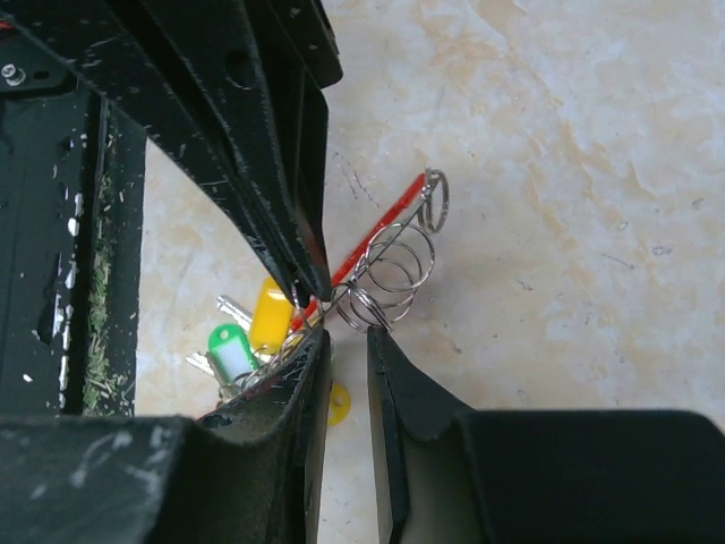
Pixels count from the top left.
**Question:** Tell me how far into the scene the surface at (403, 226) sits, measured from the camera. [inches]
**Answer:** 10.4 in

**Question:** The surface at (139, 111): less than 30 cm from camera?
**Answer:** yes

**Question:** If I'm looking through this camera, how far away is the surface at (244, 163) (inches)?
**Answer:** 4.9 in

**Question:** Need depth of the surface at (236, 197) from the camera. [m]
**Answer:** 0.130 m

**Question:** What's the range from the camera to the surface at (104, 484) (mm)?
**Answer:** 31 mm

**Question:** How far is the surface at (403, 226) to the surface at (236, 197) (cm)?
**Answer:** 14.9 cm

